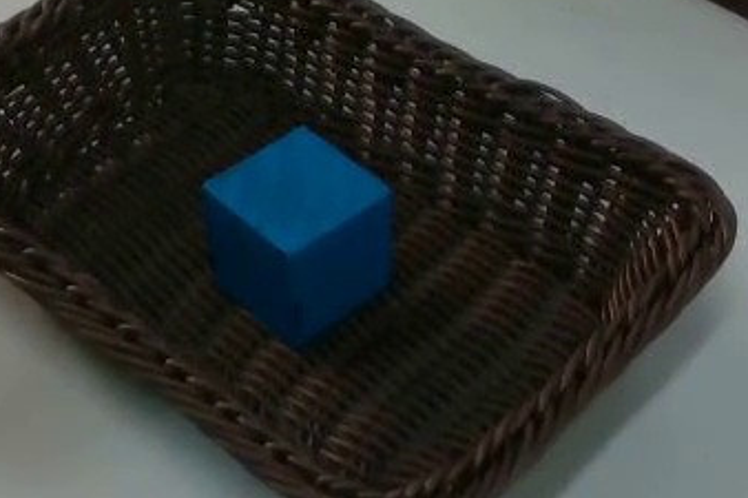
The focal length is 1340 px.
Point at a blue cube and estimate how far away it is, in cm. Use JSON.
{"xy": [297, 215], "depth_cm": 46.9}
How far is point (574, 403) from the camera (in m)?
0.417
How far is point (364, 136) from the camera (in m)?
0.559
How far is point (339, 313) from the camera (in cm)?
49.6
